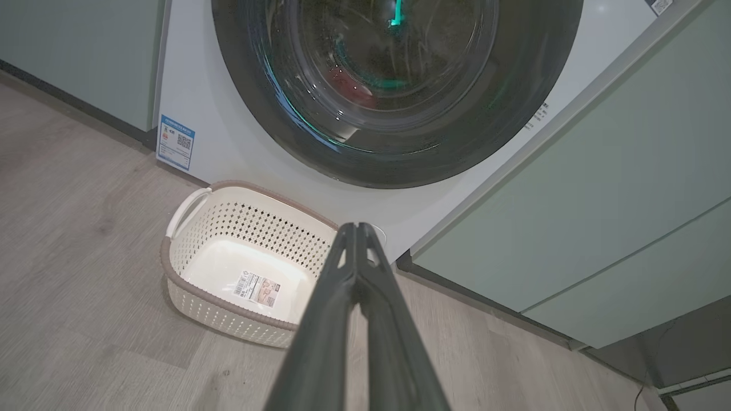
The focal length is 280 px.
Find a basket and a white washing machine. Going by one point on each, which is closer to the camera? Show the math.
Basket: pixel (247, 241), depth ≈ 59.7 cm
White washing machine: pixel (369, 104), depth ≈ 48.9 cm
Depths: 48.9 < 59.7
Answer: white washing machine
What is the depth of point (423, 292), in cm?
80.2
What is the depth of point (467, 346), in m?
0.755
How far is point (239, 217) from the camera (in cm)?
56.8
